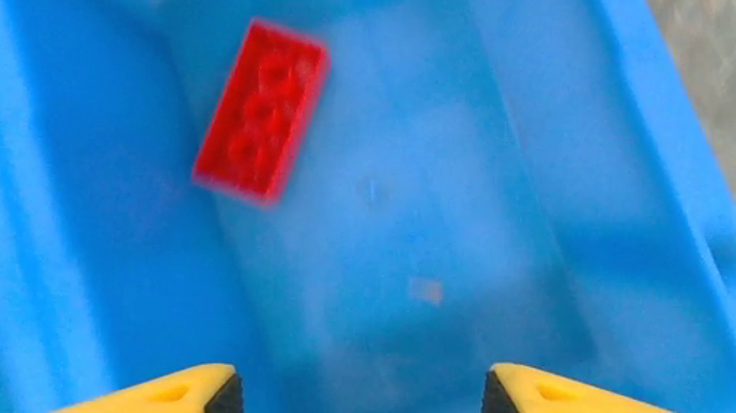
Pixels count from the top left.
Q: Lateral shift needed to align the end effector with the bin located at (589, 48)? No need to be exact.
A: 6 centimeters to the right
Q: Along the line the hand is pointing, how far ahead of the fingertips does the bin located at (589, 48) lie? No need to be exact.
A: around 7 centimeters
